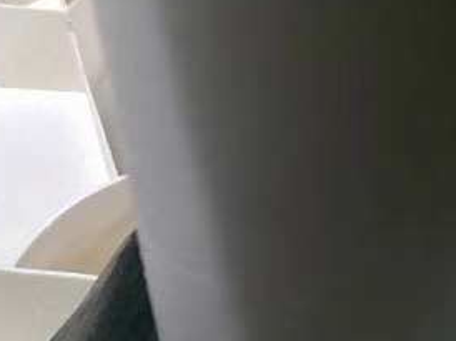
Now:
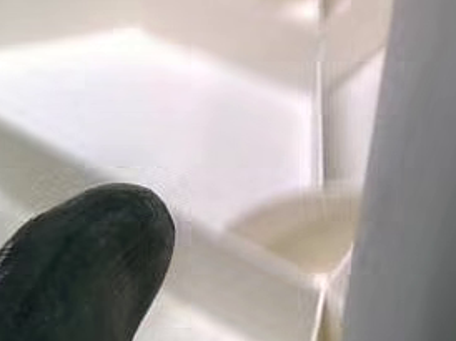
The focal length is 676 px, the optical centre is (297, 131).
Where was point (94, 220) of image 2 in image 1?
on the gripper
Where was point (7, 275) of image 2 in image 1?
on the gripper
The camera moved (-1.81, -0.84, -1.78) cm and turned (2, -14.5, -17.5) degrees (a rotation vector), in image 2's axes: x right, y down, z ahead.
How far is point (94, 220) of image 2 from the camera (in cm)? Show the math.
Same point in image 1: it moves with the camera, so can't triangulate
Estimated depth ≈ 8.3 cm
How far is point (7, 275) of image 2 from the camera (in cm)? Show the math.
Same point in image 1: it moves with the camera, so can't triangulate
Estimated depth ≈ 7.0 cm
